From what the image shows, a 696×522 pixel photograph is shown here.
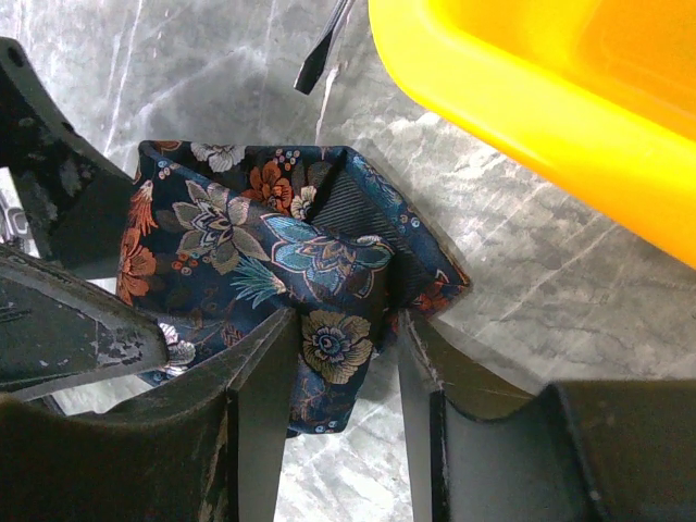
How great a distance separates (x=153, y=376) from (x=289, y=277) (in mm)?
63

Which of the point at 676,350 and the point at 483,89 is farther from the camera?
the point at 676,350

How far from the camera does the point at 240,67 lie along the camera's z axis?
0.187 meters

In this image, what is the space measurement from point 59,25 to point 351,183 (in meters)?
0.241

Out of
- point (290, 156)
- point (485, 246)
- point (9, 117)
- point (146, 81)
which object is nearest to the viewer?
point (485, 246)

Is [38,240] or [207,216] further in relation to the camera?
[38,240]

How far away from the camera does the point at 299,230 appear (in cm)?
14.0

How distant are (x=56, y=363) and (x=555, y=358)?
134mm

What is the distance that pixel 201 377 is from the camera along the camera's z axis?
0.293ft

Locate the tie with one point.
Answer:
(266, 250)

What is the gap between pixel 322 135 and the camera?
0.165 m

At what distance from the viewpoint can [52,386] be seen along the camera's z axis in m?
0.131

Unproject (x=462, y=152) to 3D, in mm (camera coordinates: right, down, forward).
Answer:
(33, -31, 133)

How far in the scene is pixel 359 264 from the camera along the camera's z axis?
0.134 m

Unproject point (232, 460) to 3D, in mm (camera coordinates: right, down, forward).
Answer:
(-18, 31, 74)

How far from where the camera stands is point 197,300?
151 mm

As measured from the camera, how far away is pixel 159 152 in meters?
0.159

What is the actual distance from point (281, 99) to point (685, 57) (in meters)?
0.126
